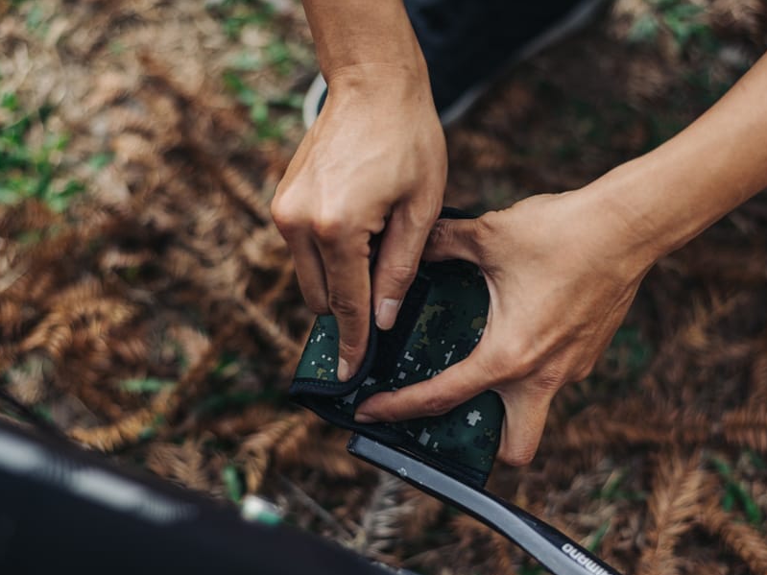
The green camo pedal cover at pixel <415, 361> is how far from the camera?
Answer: 22.7 inches.
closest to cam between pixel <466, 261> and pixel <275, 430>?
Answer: Pixel <466, 261>.
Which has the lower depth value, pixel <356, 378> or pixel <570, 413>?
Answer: Pixel <356, 378>.
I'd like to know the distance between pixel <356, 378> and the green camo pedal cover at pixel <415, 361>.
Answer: 1.4 inches.
